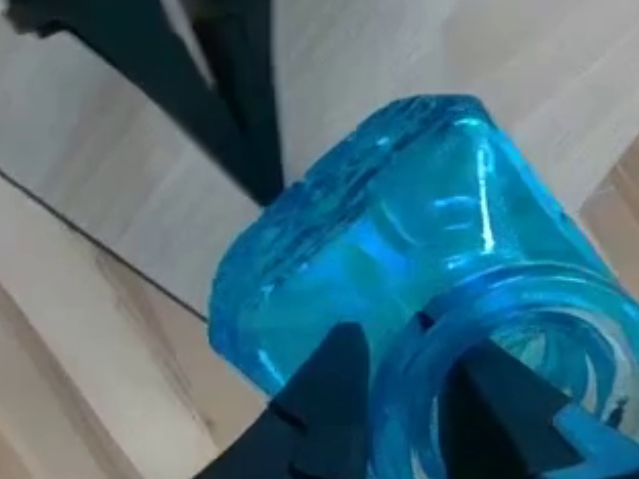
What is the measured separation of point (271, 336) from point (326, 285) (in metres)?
0.014

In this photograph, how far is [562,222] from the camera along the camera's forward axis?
0.120 meters

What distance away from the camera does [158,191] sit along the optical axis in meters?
0.232

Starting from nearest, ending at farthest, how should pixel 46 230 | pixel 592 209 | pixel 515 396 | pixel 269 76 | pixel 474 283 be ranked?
pixel 515 396 < pixel 474 283 < pixel 269 76 < pixel 592 209 < pixel 46 230

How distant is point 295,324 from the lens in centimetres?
11.7

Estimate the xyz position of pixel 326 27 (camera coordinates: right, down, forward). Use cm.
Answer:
(0.3, -6.9, 21.7)

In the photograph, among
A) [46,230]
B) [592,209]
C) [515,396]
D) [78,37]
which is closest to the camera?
[515,396]

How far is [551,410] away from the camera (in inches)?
2.84

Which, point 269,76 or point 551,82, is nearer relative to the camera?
point 269,76

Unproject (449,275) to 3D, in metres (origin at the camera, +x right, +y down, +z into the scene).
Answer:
(0.022, 0.006, 0.110)

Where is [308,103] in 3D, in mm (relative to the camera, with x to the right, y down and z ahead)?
(-3, -45, 221)

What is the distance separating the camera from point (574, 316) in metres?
0.102

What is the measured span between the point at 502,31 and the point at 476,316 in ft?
0.468

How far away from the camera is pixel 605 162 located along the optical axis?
21.3 centimetres

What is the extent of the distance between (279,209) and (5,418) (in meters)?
0.231

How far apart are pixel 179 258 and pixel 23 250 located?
0.096m

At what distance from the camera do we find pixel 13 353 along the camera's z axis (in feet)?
0.974

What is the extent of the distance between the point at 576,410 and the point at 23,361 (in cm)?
27.7

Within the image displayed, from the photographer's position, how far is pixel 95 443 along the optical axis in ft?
0.982

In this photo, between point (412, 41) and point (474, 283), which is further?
point (412, 41)

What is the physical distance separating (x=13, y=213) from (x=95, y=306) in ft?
0.173

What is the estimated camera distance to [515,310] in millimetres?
98

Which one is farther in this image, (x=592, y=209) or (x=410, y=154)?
(x=592, y=209)
